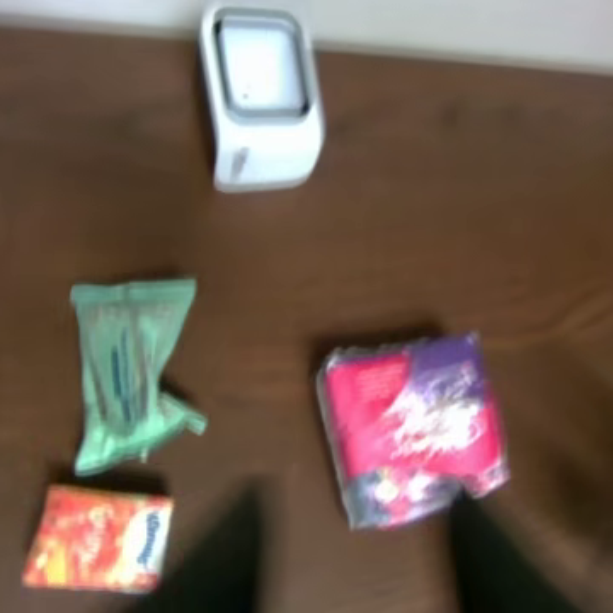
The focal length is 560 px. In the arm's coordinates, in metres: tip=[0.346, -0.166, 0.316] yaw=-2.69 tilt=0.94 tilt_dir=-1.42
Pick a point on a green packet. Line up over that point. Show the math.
Green packet: pixel (130, 314)
Where the gripper would land: (166, 542)
Error right in the image: about -0.046 m
Error up in the image: about 0.138 m
Image right, in the arm's axes = (cos(yaw), sin(yaw)) = (cos(-2.69), sin(-2.69)) = (-0.900, -0.436)
Image up, in the arm's axes = (-sin(yaw), cos(yaw)) = (0.436, -0.900)
Move = error right * image right + error up * image up = -0.046 * (-0.900, -0.436) + 0.138 * (0.436, -0.900) = (0.102, -0.104) m
Target = tip + move = (0.346, -0.166) + (0.102, -0.104) = (0.448, -0.270) m
Length of the move = sqrt(0.102^2 + (-0.104)^2) = 0.146 m
Already lined up (within 0.02 m)? 0.146 >= 0.02, so no
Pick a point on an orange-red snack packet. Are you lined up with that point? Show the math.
Orange-red snack packet: pixel (99, 544)
Where the gripper would land: (166, 542)
Error right in the image: about -0.041 m
Error up in the image: about -0.002 m
Image right, in the arm's axes = (cos(yaw), sin(yaw)) = (cos(-2.69), sin(-2.69)) = (-0.900, -0.436)
Image up, in the arm's axes = (-sin(yaw), cos(yaw)) = (0.436, -0.900)
Move = error right * image right + error up * image up = -0.041 * (-0.900, -0.436) + (-0.002) * (0.436, -0.900) = (0.036, 0.020) m
Target = tip + move = (0.346, -0.166) + (0.036, 0.020) = (0.382, -0.146) m
Length of the move = sqrt(0.036^2 + 0.020^2) = 0.041 m
Lined up (within 0.02 m)? 0.041 >= 0.02, so no
